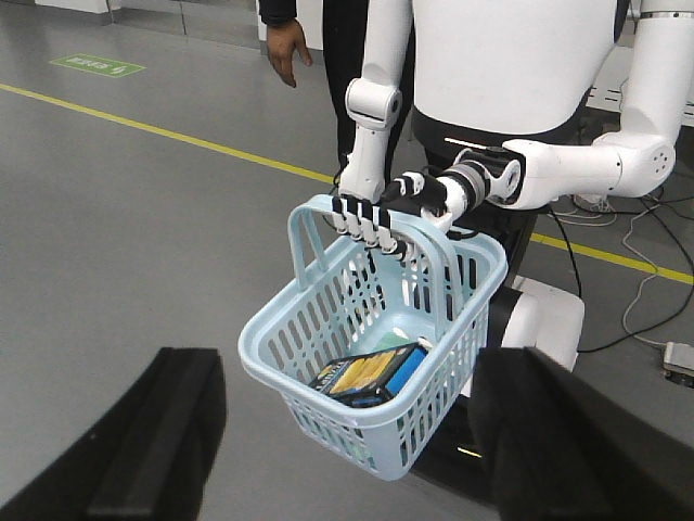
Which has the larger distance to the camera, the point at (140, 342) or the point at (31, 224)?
point at (31, 224)

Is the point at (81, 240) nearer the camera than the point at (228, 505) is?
No.

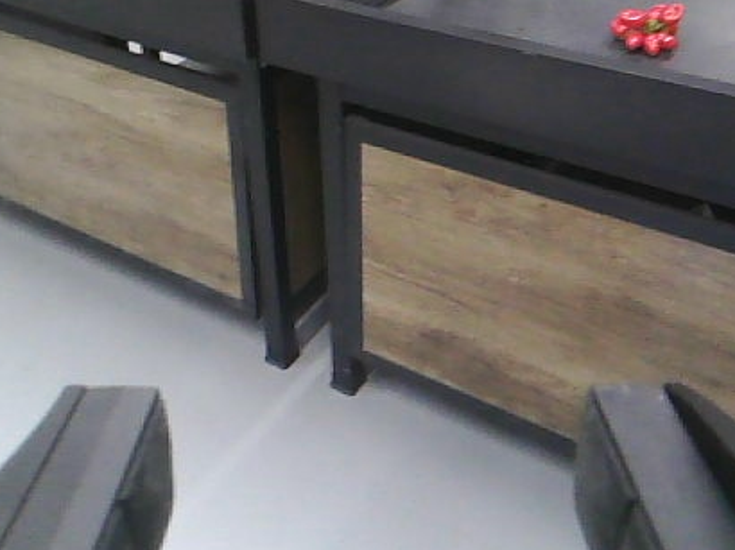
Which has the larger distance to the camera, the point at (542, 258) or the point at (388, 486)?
point at (388, 486)

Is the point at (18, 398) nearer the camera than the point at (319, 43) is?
No.

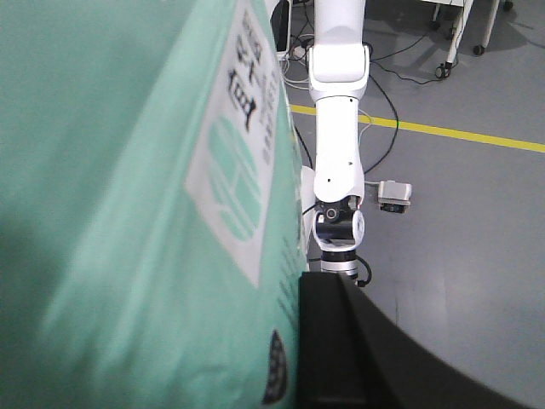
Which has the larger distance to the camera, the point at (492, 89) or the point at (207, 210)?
point at (492, 89)

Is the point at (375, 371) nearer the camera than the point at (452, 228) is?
Yes.

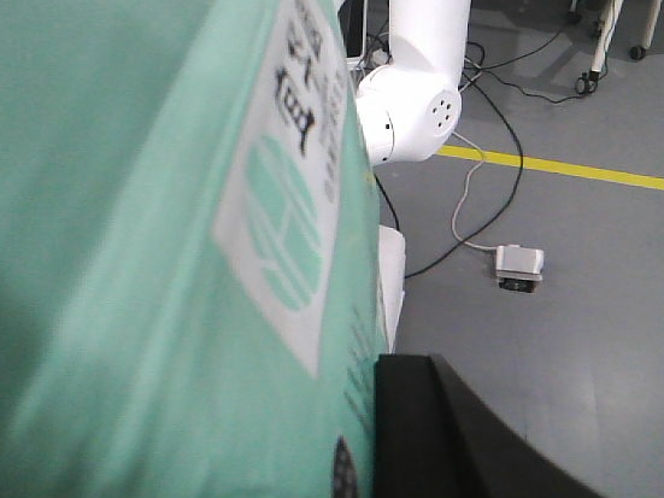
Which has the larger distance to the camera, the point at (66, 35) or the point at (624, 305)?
point at (624, 305)

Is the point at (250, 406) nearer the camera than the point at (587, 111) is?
Yes.

